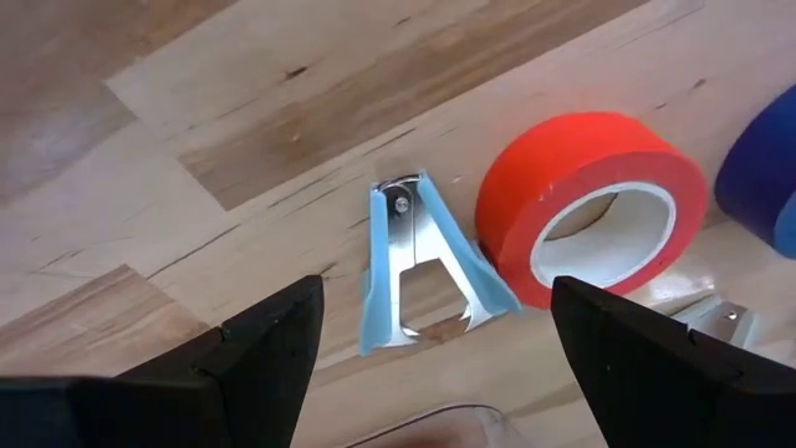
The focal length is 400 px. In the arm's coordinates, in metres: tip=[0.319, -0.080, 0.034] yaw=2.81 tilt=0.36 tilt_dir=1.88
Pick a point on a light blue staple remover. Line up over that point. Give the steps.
Light blue staple remover: pixel (416, 234)
Going straight down, the gripper lands at: (416, 245)
Error right in the image ≈ 0.000 m
Error up in the image ≈ 0.003 m
Image right, in the arm's axes = (cos(yaw), sin(yaw)) = (cos(2.81), sin(2.81)) = (-0.946, 0.326)
Image up, in the arm's axes = (-sin(yaw), cos(yaw)) = (-0.326, -0.946)
Move = error right × image right + error up × image up = 0.000 × (-0.946, 0.326) + 0.003 × (-0.326, -0.946) = (-0.001, -0.003) m
Target = tip + move = (0.319, -0.080) + (-0.001, -0.003) = (0.318, -0.083) m
Length of the move = √((-0.001)² + (-0.003)²) = 0.003 m
Already lined up (within 0.02 m)? 0.003 < 0.02, so yes
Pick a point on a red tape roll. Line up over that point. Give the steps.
Red tape roll: pixel (590, 156)
Going straight down, the gripper lands at: (416, 245)
Error right in the image ≈ 0.043 m
Error up in the image ≈ 0.033 m
Image right, in the arm's axes = (cos(yaw), sin(yaw)) = (cos(2.81), sin(2.81)) = (-0.946, 0.326)
Image up, in the arm's axes = (-sin(yaw), cos(yaw)) = (-0.326, -0.946)
Move = error right × image right + error up × image up = 0.043 × (-0.946, 0.326) + 0.033 × (-0.326, -0.946) = (-0.051, -0.017) m
Target = tip + move = (0.319, -0.080) + (-0.051, -0.017) = (0.268, -0.097) m
Length of the move = √((-0.051)² + (-0.017)²) = 0.054 m
Already lined up (within 0.02 m)? 0.054 ≥ 0.02, so no
